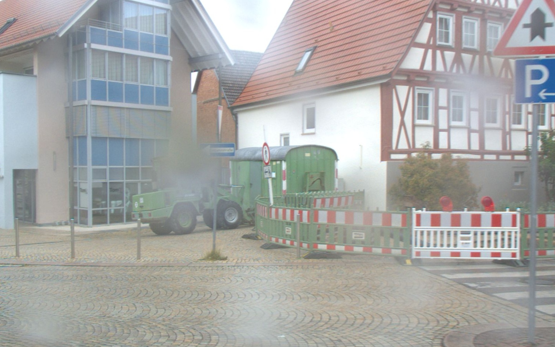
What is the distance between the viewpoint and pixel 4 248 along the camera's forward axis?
17365 mm

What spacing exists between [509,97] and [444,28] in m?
19.7

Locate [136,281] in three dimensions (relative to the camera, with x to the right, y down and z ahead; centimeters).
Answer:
(-258, 188, 1077)

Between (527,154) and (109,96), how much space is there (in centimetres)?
2013

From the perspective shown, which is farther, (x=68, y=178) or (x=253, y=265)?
(x=68, y=178)

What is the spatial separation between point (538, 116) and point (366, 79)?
8613 mm

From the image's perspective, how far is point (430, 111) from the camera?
22113mm

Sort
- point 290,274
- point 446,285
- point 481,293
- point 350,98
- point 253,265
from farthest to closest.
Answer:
point 350,98 → point 253,265 → point 290,274 → point 446,285 → point 481,293

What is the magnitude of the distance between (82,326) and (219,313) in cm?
180

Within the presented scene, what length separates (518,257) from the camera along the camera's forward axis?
12102 millimetres

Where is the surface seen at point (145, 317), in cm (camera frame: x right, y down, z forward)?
(-176, 183, 783)

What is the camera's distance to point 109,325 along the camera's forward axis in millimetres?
7429

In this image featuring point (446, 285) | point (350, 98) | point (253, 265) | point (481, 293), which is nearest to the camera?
point (481, 293)

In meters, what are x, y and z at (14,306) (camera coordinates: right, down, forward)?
(-3.89, 1.87, 8.65)

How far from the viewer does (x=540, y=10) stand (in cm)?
582

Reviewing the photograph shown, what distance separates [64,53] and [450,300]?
90.8 feet

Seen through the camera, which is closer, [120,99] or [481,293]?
[481,293]

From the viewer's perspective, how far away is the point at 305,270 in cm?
1285

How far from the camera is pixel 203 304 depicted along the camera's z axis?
8.55 meters

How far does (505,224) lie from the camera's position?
11.8m

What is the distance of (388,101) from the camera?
2103 centimetres

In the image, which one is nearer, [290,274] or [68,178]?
[290,274]

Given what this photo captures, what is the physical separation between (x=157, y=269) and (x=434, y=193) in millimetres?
10260
